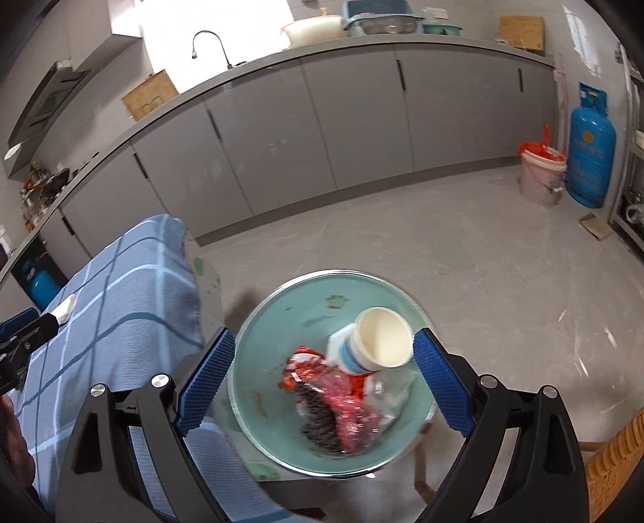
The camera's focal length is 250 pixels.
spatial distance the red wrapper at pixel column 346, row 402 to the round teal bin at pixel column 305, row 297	13.8 cm
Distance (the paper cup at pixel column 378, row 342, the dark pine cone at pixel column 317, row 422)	12.3 cm
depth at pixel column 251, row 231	126.5 cm
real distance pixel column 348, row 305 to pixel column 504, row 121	145.5 cm
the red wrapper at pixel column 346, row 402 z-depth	25.3 cm
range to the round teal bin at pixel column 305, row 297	31.0 cm
